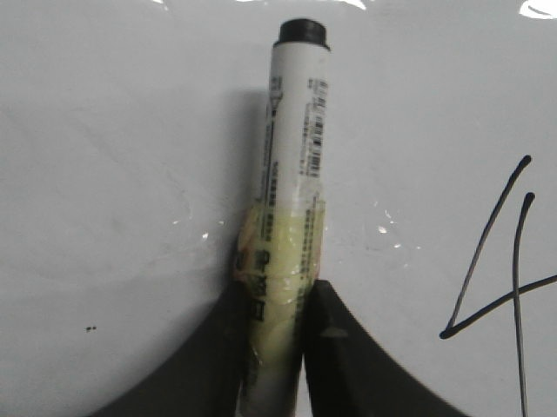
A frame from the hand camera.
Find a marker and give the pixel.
(296, 130)

